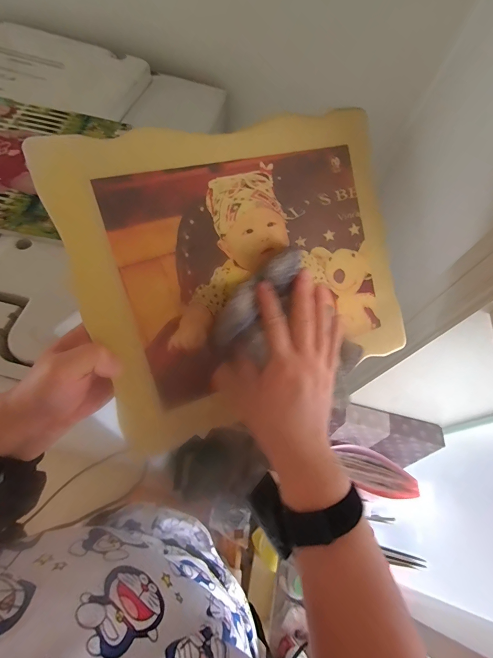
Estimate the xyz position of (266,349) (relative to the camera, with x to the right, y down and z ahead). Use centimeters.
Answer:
(1.7, 1.7, 27.1)

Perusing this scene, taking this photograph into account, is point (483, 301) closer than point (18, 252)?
Yes

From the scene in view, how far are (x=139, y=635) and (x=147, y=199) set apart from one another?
11.99 inches

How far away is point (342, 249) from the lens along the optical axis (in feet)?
1.085

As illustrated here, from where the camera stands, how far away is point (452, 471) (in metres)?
0.688

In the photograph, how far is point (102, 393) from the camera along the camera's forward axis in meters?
0.292

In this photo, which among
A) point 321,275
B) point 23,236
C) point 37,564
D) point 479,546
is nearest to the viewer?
point 37,564

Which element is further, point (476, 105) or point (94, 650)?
point (476, 105)

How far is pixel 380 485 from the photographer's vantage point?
2.325 feet

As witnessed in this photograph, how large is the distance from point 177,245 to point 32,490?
0.232 metres

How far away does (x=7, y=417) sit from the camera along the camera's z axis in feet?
0.855

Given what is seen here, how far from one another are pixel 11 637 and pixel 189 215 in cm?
28.4

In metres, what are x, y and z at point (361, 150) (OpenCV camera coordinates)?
(0.121, -0.188, 0.327)

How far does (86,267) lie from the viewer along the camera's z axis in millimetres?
246

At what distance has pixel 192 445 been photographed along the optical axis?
162.9cm

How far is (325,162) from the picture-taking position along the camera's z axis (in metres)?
0.309

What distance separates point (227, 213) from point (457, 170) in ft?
2.152

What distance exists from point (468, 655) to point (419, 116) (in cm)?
84.1

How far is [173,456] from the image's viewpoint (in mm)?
1658

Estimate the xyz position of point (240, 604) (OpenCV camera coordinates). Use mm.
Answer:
(-8, 368, 451)

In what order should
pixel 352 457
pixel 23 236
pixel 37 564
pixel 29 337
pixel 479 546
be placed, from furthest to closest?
1. pixel 352 457
2. pixel 479 546
3. pixel 23 236
4. pixel 29 337
5. pixel 37 564

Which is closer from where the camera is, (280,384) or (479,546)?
(280,384)

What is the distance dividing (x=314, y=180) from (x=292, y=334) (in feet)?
0.513
